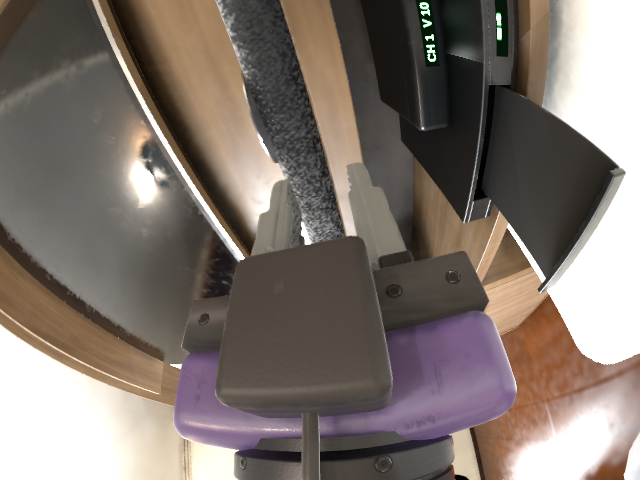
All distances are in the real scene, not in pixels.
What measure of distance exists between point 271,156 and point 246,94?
6.9 cm

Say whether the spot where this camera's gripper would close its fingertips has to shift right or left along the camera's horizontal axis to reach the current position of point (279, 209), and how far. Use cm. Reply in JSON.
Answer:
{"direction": "left", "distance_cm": 2.2}

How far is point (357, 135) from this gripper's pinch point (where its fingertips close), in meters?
0.072

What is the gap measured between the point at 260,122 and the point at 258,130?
0.022m

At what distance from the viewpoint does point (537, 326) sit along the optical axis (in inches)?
27.87

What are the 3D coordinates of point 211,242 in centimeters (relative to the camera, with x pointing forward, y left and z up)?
(44.3, 19.9, -0.5)

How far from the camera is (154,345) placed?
2.643 feet

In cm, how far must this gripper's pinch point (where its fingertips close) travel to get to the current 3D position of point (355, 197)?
4.1

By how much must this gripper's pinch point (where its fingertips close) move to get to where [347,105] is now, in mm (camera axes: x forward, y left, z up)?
(18, -19, 70)

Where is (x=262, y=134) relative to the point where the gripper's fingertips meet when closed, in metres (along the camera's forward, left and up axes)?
(0.069, 0.056, 0.069)

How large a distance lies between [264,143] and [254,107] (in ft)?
0.123

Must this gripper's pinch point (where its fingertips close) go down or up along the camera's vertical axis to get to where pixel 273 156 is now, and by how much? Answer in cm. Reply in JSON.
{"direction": "up", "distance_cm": 5.6}

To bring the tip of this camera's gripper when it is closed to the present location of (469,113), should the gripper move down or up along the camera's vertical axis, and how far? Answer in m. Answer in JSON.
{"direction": "up", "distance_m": 0.103}

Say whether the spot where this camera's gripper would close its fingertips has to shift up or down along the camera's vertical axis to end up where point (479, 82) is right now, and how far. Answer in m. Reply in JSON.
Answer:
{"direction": "up", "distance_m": 0.118}

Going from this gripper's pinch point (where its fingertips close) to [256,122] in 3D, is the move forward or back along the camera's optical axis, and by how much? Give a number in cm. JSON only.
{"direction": "forward", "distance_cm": 5.5}

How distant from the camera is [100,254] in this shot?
0.421m

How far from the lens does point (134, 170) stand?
309 mm

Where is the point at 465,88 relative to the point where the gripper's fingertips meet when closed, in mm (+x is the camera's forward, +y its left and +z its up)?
(48, -149, 126)

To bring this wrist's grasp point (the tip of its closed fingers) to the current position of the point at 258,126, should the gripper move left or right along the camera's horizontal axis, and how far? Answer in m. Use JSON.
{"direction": "left", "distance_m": 0.058}

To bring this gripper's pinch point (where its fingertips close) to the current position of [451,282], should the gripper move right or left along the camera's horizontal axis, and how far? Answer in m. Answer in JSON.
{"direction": "right", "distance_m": 0.035}
